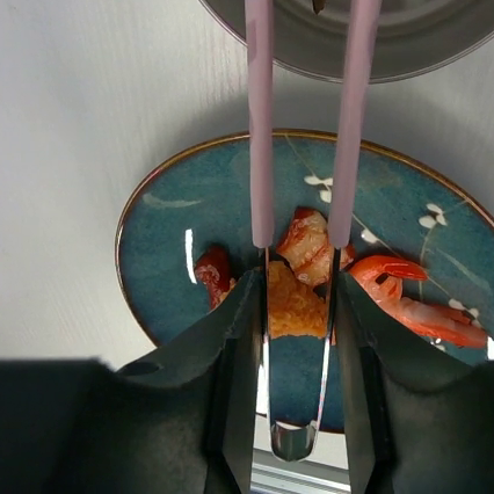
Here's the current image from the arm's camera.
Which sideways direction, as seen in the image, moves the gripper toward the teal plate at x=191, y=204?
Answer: Left
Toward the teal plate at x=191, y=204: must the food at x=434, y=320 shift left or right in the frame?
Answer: Left
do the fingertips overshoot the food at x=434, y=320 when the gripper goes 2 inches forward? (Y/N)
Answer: Y
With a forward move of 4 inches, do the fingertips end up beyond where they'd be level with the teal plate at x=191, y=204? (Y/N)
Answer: Y
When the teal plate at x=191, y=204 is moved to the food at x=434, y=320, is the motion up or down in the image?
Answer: Down
